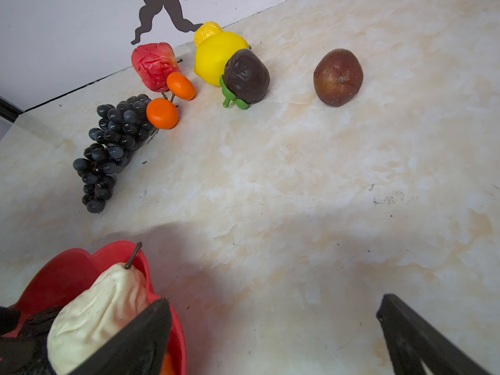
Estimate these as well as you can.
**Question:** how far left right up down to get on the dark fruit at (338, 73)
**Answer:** Right by 63 millimetres, then up by 85 millimetres

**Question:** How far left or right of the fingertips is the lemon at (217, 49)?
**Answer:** Left by 84 millimetres

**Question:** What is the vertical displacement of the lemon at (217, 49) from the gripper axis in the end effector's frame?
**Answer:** Up by 112 millimetres

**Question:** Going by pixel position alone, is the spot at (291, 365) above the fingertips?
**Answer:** No

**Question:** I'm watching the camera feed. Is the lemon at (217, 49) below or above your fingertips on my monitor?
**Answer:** Above

